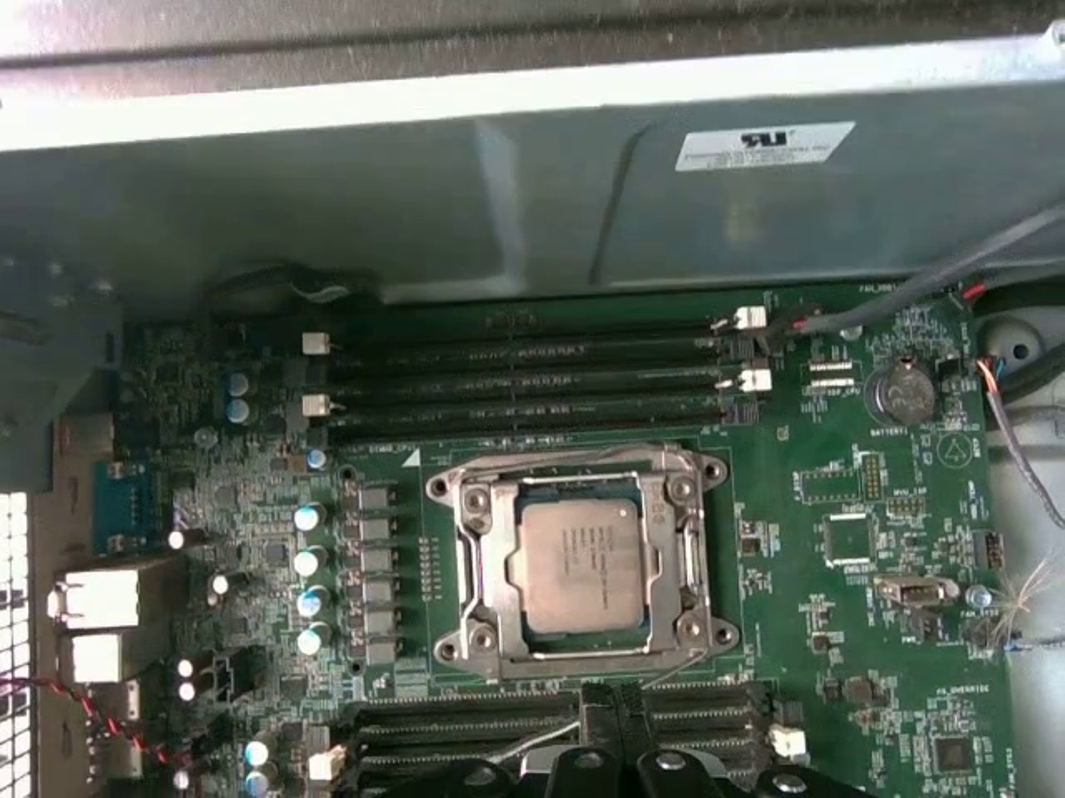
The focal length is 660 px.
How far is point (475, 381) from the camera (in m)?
0.228
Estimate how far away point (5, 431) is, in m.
0.162
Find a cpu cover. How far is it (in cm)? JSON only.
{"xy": [475, 564], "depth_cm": 22.1}
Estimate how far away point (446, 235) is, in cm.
17.1
